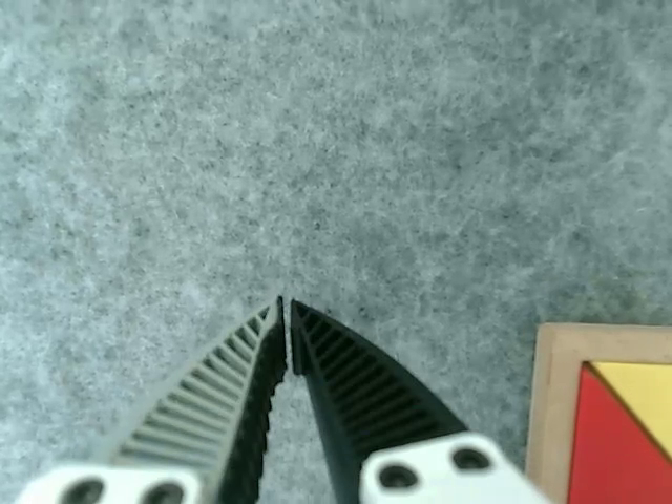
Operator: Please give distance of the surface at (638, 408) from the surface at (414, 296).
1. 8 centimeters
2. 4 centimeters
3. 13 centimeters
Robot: 1
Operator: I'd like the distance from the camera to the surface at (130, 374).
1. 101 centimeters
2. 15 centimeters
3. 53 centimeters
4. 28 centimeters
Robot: 2
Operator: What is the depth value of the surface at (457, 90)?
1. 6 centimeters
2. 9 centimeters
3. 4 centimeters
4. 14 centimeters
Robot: 4
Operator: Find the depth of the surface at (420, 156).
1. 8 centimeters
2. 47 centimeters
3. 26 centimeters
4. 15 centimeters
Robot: 4
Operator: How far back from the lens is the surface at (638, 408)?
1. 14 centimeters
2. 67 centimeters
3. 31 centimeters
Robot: 1
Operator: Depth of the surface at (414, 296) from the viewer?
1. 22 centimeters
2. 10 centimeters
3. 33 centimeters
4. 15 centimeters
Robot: 4
